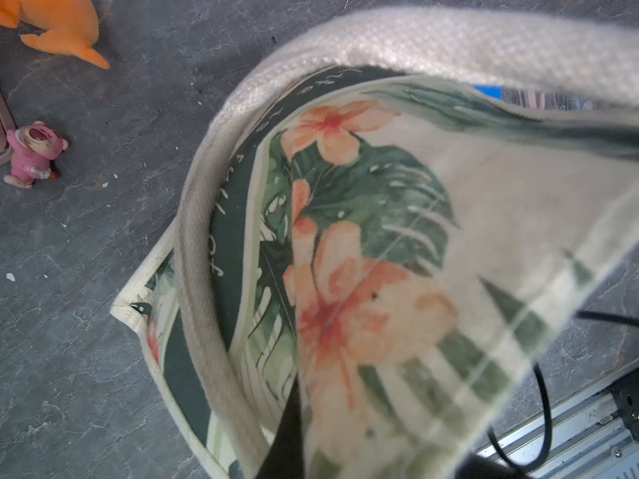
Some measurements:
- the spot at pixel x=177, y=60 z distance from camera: 31.6 cm
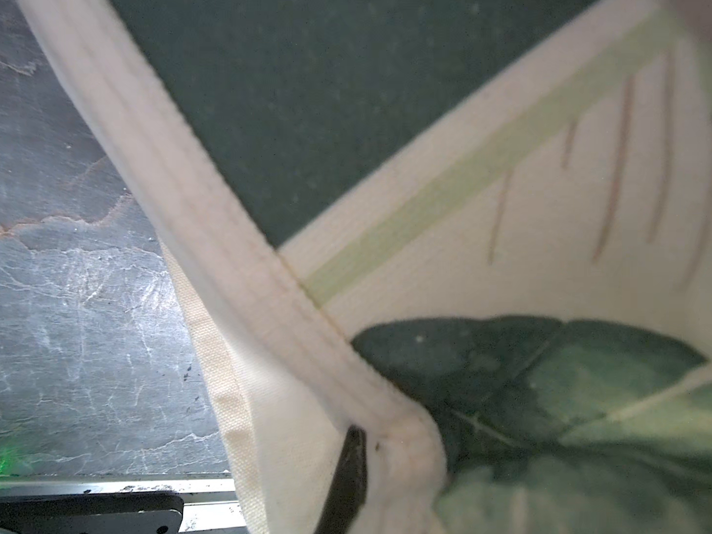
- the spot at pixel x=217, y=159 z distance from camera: 6.0 cm
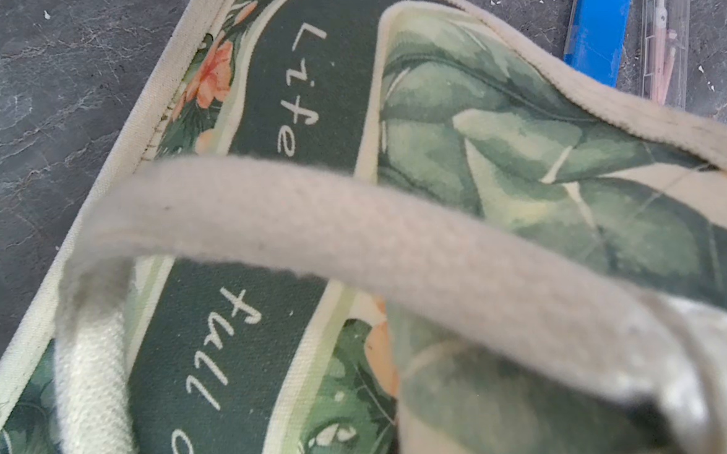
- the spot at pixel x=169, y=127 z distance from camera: 27.1 cm
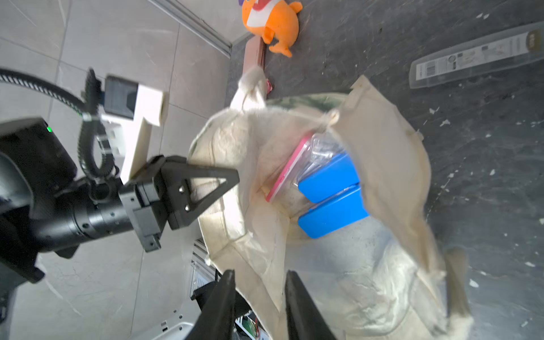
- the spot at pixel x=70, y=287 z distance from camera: 49.1 cm
